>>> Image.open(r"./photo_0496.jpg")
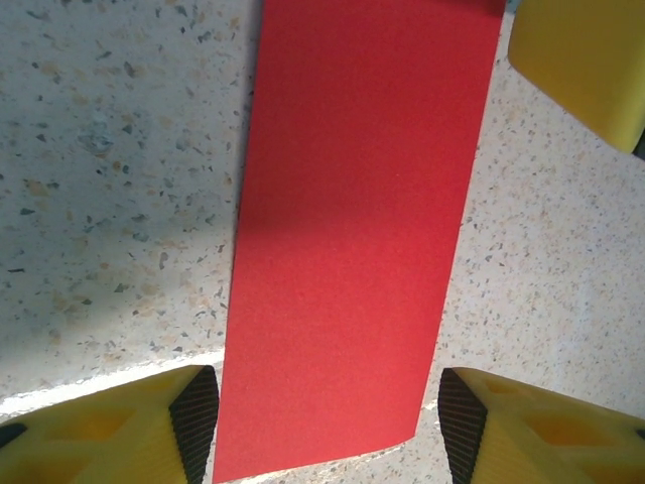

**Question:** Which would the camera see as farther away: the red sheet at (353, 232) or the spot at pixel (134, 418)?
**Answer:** the red sheet at (353, 232)

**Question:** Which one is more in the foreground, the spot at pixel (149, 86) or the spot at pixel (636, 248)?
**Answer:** the spot at pixel (149, 86)

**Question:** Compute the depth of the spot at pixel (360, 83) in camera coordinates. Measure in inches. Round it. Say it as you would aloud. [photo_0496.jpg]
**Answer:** five inches

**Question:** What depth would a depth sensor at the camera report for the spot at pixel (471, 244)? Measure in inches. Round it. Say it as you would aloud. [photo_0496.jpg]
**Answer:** seven inches

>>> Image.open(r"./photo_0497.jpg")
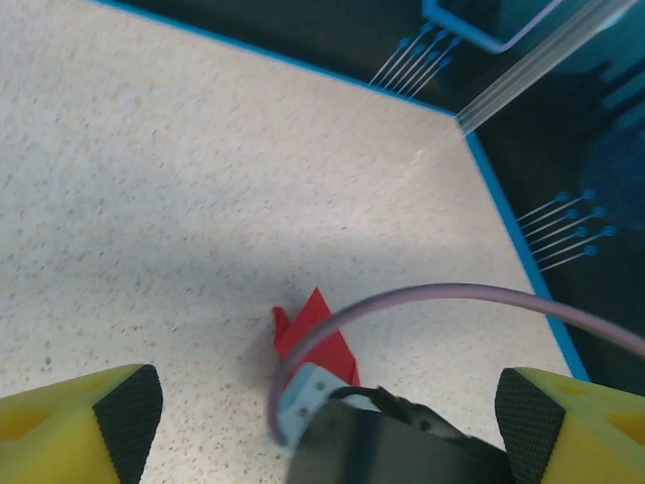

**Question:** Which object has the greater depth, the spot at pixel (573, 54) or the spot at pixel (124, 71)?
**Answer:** the spot at pixel (573, 54)

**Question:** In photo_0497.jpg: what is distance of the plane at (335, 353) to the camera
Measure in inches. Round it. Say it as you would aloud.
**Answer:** sixteen inches

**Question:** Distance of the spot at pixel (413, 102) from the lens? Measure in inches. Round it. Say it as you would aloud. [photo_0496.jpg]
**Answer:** six inches

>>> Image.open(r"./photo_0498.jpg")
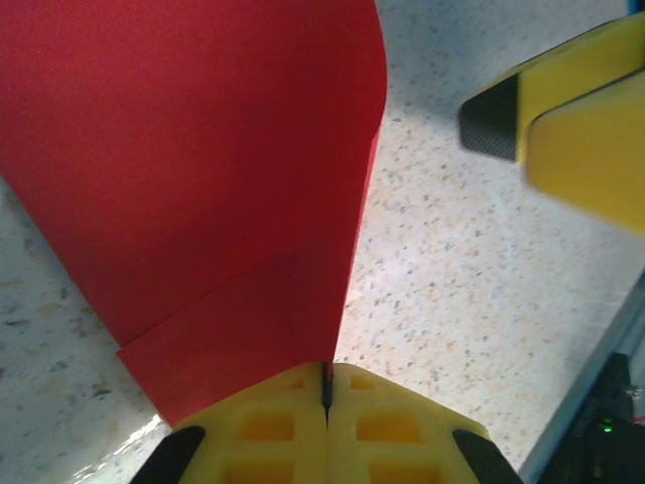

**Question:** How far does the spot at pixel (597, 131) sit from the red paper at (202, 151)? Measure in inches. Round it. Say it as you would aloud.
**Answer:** four inches

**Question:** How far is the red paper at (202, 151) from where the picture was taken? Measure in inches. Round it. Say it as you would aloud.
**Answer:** four inches

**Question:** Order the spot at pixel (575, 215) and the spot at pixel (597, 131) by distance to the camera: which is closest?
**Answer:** the spot at pixel (597, 131)

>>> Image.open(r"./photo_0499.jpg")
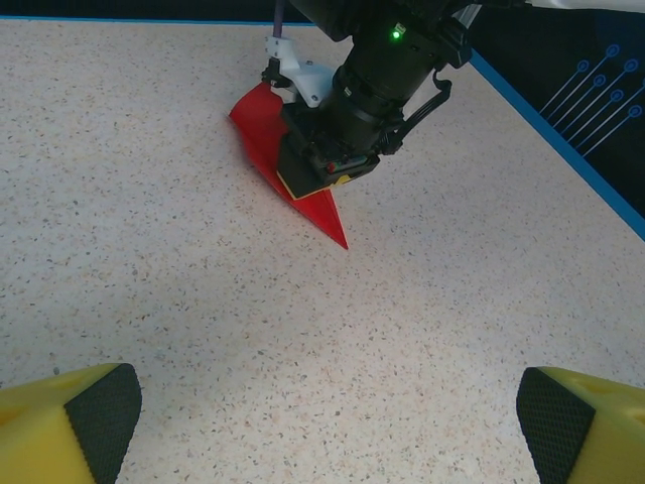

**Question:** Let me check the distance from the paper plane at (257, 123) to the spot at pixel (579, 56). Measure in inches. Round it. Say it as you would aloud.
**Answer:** twenty-three inches

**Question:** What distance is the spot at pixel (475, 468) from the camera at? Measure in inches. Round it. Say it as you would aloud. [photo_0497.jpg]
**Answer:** six inches

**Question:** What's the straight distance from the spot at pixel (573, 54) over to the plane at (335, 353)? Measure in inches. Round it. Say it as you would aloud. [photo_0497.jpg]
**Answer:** twenty-eight inches

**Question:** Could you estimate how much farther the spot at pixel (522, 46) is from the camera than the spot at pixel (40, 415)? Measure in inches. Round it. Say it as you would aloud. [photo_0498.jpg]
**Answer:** six inches

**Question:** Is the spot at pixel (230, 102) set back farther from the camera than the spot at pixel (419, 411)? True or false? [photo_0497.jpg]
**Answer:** true

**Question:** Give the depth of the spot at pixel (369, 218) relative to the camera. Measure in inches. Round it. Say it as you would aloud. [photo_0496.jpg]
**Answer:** six inches

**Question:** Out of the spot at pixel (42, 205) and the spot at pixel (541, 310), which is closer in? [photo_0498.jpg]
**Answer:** the spot at pixel (42, 205)

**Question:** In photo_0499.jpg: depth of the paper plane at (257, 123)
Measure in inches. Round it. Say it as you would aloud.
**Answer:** sixteen inches

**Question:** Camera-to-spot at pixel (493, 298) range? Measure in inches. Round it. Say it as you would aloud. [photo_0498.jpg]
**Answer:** nine inches

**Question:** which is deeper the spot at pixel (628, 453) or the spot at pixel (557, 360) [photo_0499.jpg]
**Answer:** the spot at pixel (557, 360)

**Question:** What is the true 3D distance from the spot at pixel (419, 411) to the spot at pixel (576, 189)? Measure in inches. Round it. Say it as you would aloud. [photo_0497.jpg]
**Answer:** twenty-five inches

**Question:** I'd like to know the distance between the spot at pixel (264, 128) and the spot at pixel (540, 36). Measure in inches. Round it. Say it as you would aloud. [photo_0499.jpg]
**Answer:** twenty-three inches

